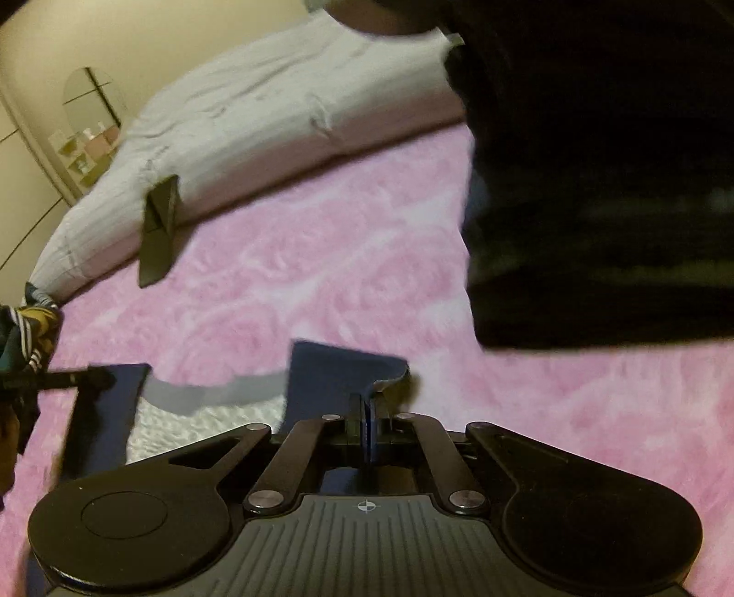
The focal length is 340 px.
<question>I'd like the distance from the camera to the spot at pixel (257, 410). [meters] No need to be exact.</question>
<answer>0.17</answer>
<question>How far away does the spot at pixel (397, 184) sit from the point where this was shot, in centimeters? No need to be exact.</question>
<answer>26</answer>
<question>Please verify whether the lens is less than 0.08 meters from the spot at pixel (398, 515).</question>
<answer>Yes</answer>
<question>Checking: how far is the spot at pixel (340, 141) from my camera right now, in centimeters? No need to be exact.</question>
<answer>34</answer>
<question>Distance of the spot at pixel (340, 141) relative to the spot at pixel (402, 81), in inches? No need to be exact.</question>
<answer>4</answer>
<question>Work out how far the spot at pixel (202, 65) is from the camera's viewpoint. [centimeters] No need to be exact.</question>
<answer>78</answer>
